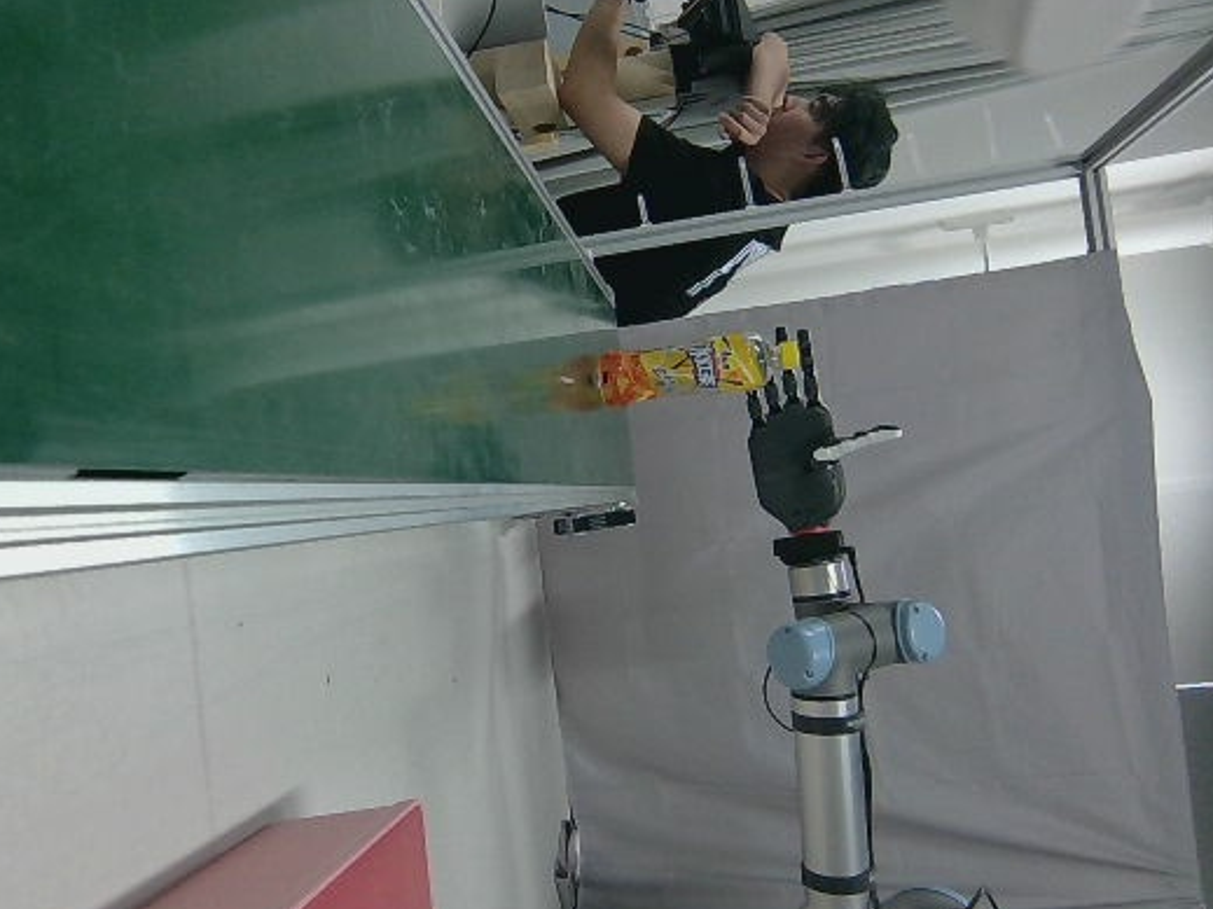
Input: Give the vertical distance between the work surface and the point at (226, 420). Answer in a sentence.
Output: It's 0.0 inches up.
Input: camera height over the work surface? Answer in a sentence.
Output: The camera is at 4.9 inches.
